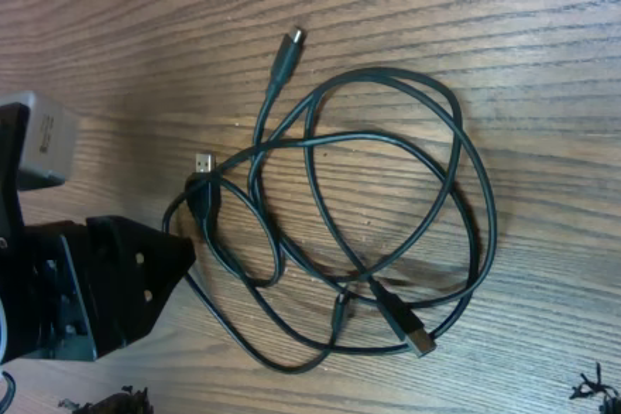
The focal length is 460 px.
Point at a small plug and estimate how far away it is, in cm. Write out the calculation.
Location: (404, 322)
Endpoints: (371, 289), (431, 349)
Size in pixels = √((431 − 371)² + (349 − 289)²) = 85 px
Actual size ≈ 4.7 cm
Distance from the camera = focal length × actual size ÷ size in pixels = 460 × 4.7 ÷ 85 = 25.4 cm
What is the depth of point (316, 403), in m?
0.32
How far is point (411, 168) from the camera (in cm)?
24.4
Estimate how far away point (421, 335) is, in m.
0.24
